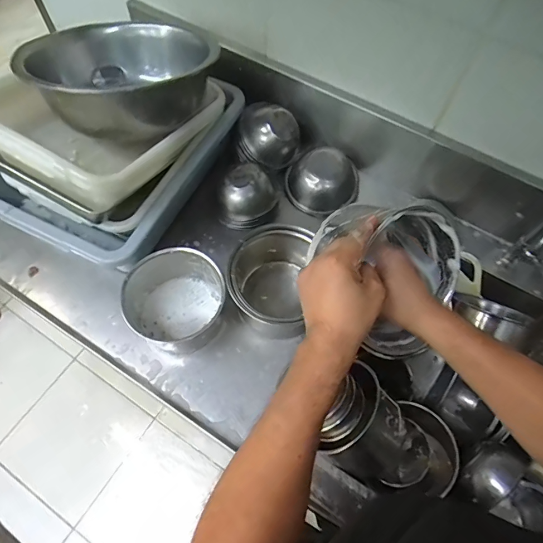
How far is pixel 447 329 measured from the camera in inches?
17.01

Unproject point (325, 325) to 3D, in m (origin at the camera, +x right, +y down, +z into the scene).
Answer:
(0.055, 0.054, 0.391)

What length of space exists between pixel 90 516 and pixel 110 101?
4.455 ft

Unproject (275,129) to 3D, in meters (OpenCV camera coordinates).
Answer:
(0.009, -0.312, 0.854)

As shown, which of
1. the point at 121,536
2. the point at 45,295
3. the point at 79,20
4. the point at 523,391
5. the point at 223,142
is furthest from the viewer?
the point at 121,536

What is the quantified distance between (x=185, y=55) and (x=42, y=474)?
144.3 cm

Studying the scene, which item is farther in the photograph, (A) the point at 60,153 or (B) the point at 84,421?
(B) the point at 84,421

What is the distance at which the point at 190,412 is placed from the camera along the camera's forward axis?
692mm

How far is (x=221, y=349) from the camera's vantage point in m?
0.753

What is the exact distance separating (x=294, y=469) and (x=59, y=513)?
139.4 centimetres

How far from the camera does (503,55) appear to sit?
69.9cm

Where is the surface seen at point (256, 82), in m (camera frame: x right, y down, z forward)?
(-0.037, -0.478, 0.984)

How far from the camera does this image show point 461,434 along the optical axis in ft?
2.682

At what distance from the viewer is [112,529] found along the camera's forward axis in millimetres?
1317

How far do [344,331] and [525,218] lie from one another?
0.657 metres

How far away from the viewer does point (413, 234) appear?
0.556 metres

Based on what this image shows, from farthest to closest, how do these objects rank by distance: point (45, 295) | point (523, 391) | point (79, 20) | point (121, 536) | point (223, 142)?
point (121, 536) → point (79, 20) → point (223, 142) → point (45, 295) → point (523, 391)

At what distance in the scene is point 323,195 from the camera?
0.881m

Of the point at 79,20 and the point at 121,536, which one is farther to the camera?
the point at 121,536

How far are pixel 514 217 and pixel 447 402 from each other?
0.440 meters

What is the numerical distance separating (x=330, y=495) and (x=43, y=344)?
1383 millimetres

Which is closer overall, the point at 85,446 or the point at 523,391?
the point at 523,391

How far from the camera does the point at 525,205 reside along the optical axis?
79.5 cm
